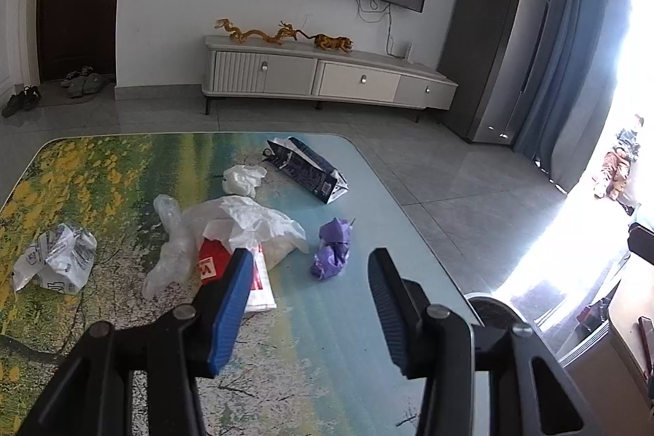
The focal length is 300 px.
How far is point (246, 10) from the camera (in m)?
1.552
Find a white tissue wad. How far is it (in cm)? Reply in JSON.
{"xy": [242, 178], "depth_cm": 35.6}
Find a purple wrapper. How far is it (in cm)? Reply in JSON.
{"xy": [333, 247], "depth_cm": 29.8}
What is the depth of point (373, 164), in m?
1.470
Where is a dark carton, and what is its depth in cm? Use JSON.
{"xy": [308, 170], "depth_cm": 40.5}
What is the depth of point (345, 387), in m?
0.196
